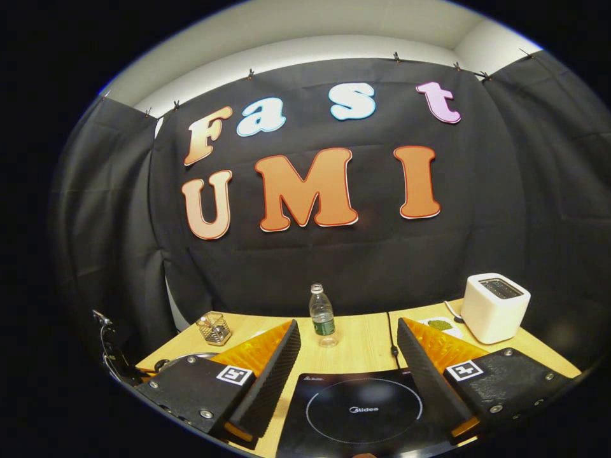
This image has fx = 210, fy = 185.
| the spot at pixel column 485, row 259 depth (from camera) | 21.6 inches |
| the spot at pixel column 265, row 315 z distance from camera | 30.7 inches |
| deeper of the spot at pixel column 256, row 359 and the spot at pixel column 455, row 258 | the spot at pixel column 455, row 258 |
